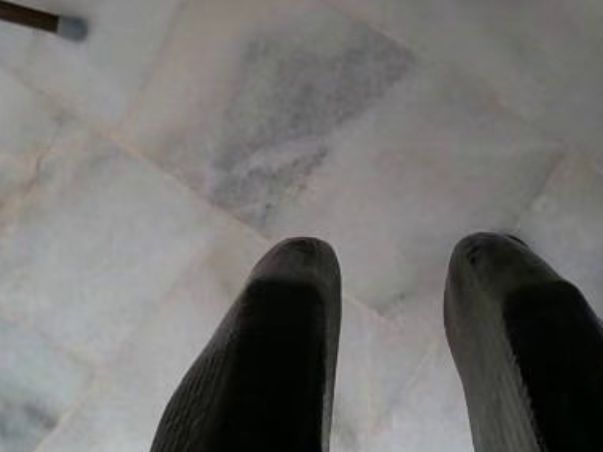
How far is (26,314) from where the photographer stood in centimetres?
75.6

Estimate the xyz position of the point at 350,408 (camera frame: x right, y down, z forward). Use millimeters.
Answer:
(50, 184, 657)

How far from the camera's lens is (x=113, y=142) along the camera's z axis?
28.84 inches

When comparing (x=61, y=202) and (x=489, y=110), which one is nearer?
(x=489, y=110)

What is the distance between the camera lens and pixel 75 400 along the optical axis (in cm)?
73.6

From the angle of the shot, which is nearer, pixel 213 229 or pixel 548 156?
pixel 548 156

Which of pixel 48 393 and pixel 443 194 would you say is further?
pixel 48 393

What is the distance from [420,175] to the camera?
2.119ft

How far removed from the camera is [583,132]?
609 millimetres

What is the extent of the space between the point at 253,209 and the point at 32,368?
0.313 metres

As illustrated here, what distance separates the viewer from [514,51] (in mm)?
627

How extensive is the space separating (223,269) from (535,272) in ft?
2.062

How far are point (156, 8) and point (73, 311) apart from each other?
1.140 ft

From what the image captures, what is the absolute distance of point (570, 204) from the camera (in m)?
0.610

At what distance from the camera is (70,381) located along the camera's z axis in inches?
29.09

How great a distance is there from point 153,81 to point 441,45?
0.314m

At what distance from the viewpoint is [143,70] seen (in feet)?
2.384

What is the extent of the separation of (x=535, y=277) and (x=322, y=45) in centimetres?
63.0

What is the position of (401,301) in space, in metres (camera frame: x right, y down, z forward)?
(0.100, 0.076, 0.647)

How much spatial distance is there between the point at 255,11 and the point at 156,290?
317 mm

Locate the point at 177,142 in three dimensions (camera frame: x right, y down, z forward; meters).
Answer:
(-0.134, -0.090, 0.712)
